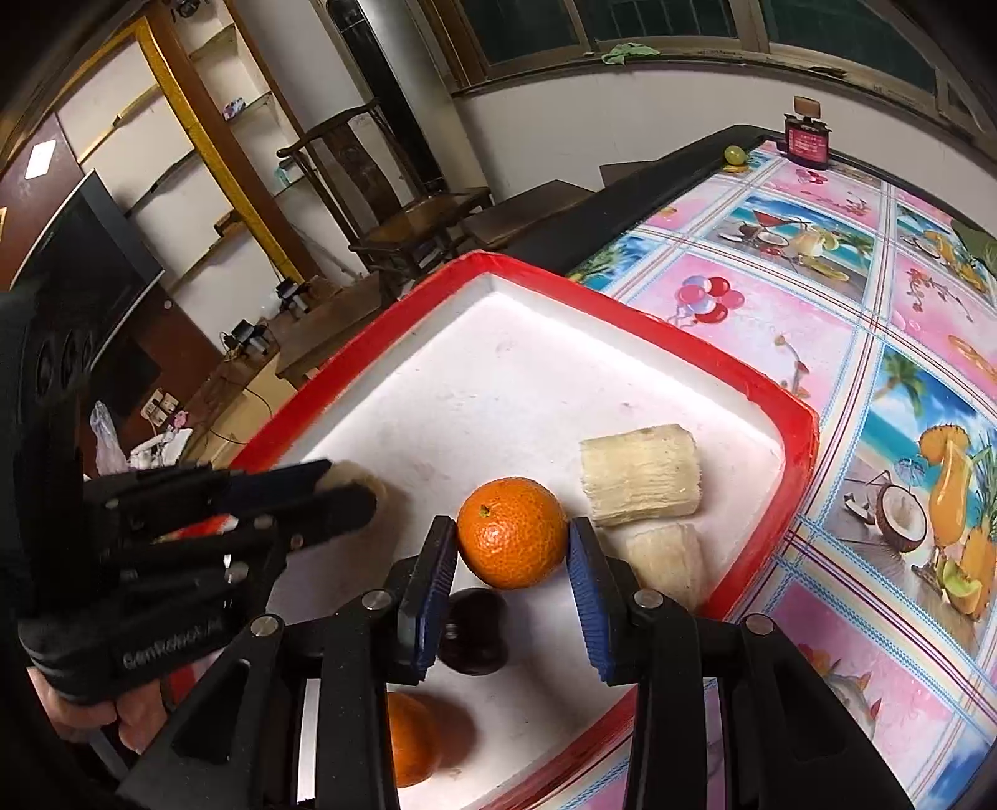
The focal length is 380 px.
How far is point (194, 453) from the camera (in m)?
1.211
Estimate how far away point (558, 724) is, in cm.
10.0
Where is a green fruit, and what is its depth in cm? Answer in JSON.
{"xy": [735, 156], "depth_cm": 28.0}
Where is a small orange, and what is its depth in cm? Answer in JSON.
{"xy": [510, 524], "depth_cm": 10.7}
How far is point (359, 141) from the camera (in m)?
1.189
